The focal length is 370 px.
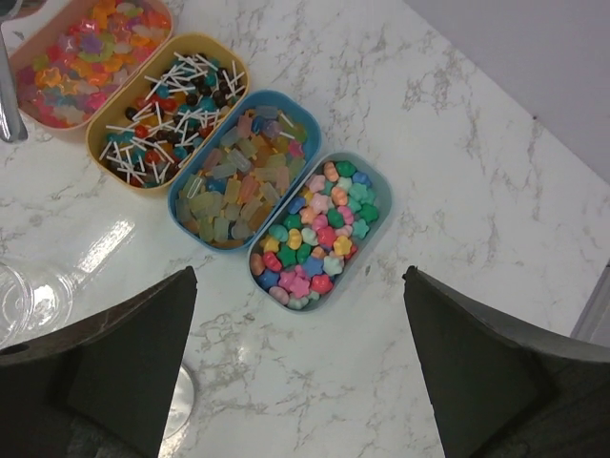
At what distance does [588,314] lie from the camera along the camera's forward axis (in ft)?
1.688

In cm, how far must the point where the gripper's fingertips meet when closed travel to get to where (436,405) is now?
6.5

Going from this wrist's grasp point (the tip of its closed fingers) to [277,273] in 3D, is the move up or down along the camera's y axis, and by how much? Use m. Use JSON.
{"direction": "down", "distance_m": 0.027}

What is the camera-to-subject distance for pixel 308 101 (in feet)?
1.552

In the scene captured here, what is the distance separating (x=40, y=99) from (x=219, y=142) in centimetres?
18.9

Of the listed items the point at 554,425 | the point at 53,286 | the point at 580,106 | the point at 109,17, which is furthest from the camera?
the point at 580,106

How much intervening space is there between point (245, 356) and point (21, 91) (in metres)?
0.367

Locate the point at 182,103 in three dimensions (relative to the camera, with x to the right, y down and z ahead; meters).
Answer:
(-0.139, -0.145, 0.425)

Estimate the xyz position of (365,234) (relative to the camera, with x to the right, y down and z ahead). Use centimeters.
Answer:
(7.4, 0.5, 44.5)

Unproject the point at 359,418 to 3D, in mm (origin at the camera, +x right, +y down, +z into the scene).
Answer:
(64, 214, 422)

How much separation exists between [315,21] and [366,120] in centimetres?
15.1

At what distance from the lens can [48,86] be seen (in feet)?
1.284

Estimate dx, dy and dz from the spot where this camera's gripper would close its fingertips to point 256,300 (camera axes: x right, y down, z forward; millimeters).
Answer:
(-50, 58, 271)

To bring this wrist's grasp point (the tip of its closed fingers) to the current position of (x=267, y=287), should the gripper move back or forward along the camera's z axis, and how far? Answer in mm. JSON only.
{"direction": "forward", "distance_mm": 260}

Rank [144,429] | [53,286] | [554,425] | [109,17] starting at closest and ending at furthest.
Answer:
1. [554,425]
2. [144,429]
3. [53,286]
4. [109,17]

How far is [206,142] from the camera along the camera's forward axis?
39.6 cm

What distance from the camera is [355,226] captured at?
0.438 meters

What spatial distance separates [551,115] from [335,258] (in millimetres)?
388

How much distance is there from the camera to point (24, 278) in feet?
1.231

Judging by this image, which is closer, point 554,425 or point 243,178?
point 554,425

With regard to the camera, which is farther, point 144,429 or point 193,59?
point 193,59

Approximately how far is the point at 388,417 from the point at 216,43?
470 millimetres

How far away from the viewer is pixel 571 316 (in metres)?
0.501

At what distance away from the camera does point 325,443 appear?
410 millimetres

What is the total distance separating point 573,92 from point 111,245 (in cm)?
59.7

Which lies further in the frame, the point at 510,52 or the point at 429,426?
the point at 510,52

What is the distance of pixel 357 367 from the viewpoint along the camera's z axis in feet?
1.414
